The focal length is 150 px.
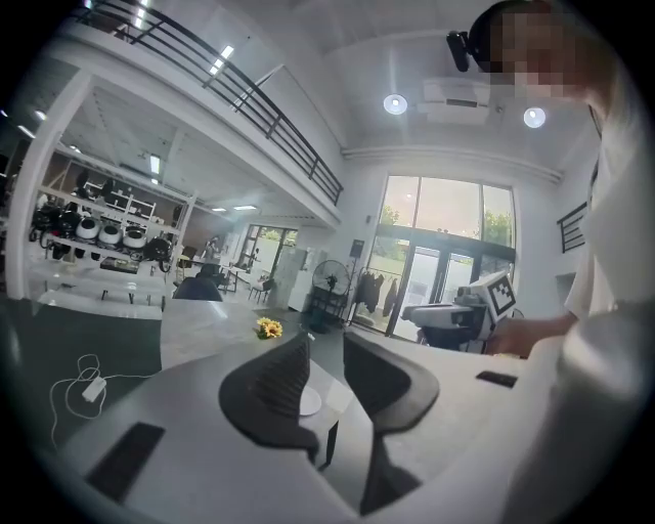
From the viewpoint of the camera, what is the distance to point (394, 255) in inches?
141.64

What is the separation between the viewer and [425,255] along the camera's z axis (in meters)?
3.30

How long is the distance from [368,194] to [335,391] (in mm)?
4463

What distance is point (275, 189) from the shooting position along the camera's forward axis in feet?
8.80

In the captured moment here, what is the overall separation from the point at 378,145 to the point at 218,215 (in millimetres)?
5491

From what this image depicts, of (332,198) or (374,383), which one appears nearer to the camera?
(374,383)

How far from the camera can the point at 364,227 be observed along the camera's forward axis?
3.97 metres

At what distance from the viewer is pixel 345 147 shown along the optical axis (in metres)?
4.20

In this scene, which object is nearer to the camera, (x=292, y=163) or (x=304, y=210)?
(x=292, y=163)

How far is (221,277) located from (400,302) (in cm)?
358.2

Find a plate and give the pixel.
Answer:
(308, 402)

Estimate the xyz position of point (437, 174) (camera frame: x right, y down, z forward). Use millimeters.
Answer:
(3082, -2229, 3337)

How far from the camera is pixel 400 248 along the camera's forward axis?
3.57 metres

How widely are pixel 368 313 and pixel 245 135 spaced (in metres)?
4.10

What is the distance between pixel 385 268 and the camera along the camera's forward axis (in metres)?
3.59

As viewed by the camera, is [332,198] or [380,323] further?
[332,198]

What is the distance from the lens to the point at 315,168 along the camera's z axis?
3447 millimetres

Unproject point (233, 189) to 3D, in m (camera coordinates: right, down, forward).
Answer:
(-2.406, -1.757, 3.540)
